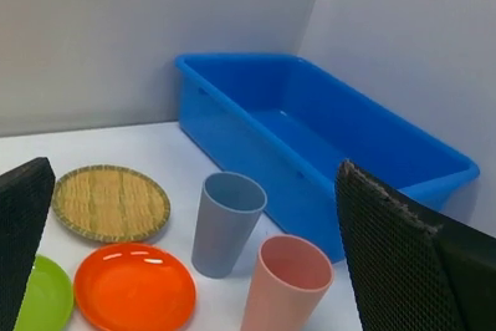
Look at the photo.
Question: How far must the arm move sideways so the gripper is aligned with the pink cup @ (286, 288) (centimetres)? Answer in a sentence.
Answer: To be in line with the pink cup @ (286, 288), the fingertips should slide 8.5 cm right.

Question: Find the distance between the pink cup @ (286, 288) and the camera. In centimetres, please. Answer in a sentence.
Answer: In camera coordinates, the pink cup @ (286, 288) has a depth of 51.0 cm.

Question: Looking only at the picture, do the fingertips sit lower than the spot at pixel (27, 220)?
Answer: No.

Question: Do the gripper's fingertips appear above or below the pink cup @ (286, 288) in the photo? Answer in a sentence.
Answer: In the photo, the gripper's fingertips are above the pink cup @ (286, 288).

